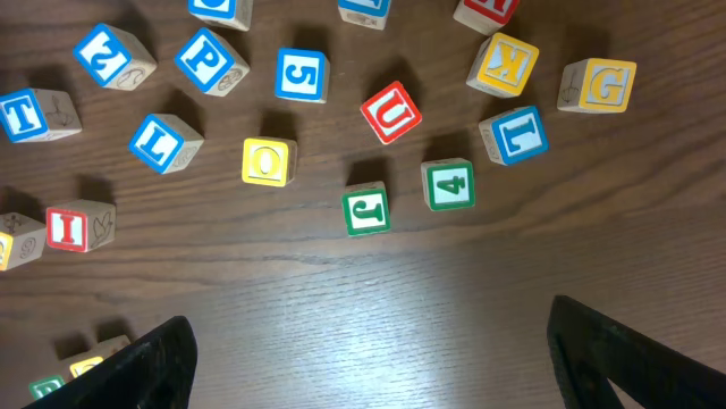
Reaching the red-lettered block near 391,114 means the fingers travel 2.0cm to the right, 2.4cm up and 16.7cm forward.
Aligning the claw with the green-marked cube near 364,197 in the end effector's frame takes 0.3cm to the right and 2.9cm down.
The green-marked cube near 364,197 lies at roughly 24.8cm from the camera.
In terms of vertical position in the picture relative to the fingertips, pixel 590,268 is further up.
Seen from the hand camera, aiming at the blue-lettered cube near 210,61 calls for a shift up.
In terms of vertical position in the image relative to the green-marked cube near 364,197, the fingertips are further down.
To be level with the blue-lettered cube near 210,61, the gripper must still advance 17.8cm.
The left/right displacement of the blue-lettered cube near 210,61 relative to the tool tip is 9.6cm to the left.
